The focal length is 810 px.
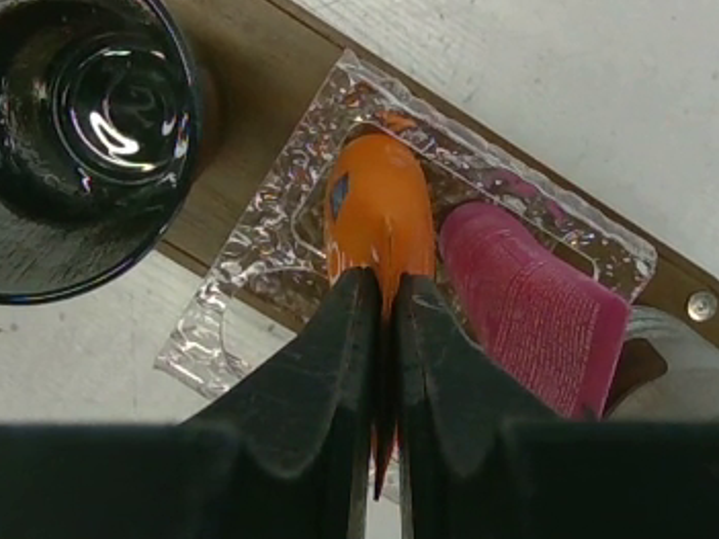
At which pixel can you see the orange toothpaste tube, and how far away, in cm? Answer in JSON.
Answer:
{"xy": [379, 214], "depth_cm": 16.0}

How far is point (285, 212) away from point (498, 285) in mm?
64

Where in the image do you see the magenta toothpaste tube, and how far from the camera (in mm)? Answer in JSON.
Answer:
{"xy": [523, 300], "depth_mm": 162}

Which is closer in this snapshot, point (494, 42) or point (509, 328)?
point (509, 328)

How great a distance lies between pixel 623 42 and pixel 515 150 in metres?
0.065

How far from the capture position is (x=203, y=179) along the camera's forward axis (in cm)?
28.9

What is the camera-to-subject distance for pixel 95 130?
272 mm

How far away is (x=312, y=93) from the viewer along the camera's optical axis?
0.282 m

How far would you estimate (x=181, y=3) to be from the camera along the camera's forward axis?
27.2 centimetres

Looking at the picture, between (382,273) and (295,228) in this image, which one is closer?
(382,273)

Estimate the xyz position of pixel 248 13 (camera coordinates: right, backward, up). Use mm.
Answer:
(-38, -273, 88)

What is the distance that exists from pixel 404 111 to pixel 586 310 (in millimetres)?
76

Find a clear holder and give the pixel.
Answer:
[236,300]

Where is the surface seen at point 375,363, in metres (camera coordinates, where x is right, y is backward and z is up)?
(0.003, -0.120, -0.014)

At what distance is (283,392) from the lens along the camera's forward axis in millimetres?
90

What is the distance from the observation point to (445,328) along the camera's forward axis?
0.112m

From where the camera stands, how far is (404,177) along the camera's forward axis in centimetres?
17.8

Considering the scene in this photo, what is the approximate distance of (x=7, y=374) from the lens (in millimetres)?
332

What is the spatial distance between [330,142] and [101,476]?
17.4 centimetres

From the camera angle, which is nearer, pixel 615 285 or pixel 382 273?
pixel 382 273
